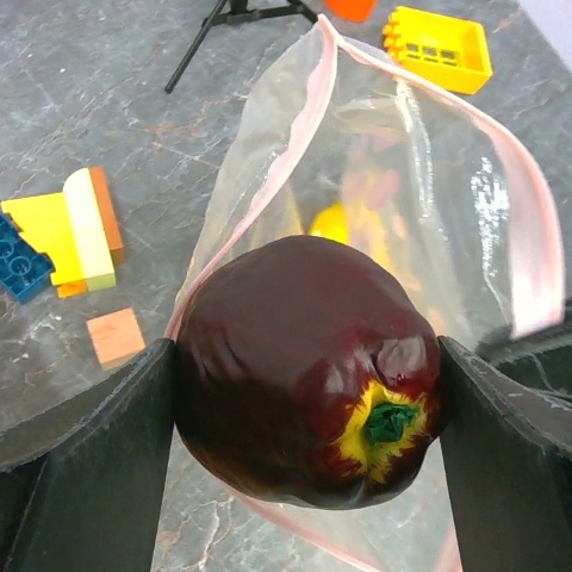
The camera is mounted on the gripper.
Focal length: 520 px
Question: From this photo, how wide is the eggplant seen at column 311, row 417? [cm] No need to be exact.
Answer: The real-world width of the eggplant seen at column 311, row 417 is close to 6 centimeters.

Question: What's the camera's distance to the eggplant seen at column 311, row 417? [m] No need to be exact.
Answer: The distance between the lens and the eggplant seen at column 311, row 417 is 0.10 meters.

